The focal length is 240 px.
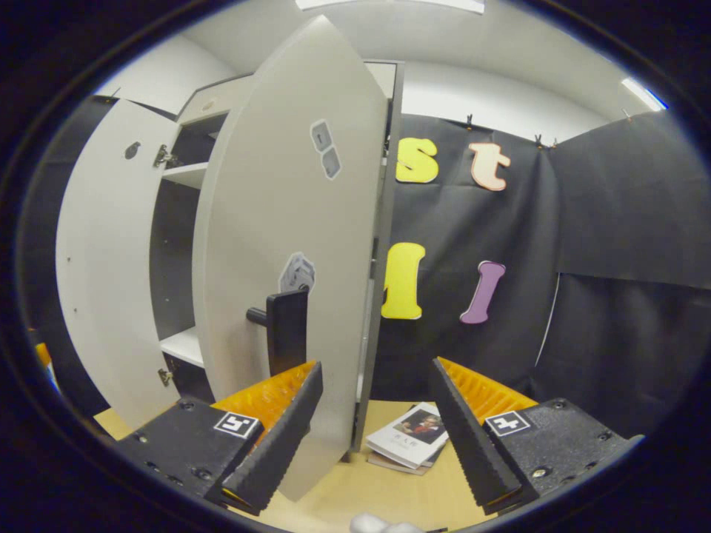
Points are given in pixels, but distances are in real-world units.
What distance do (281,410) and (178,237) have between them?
595mm

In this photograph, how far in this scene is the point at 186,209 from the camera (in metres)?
0.485

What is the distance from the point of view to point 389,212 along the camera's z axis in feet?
1.080

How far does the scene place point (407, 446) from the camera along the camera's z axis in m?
0.444

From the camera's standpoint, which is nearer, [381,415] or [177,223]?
[177,223]

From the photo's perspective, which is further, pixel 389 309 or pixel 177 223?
pixel 389 309

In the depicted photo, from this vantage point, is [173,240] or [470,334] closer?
[173,240]

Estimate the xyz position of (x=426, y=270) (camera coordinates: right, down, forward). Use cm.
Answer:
(27.4, 1.7, 89.2)

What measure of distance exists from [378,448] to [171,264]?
2.489 feet

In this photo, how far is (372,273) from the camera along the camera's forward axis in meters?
0.344

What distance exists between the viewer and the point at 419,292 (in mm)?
902

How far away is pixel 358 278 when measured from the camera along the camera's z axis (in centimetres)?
31.7

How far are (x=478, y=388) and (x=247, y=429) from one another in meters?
0.107

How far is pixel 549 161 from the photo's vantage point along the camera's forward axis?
71.1 centimetres

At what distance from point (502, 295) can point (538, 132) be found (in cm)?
95.6

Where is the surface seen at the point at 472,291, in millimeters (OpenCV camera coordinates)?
(471, 112, 866)

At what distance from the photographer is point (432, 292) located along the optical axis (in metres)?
0.894

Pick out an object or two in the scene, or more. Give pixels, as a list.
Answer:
- table (375, 491)
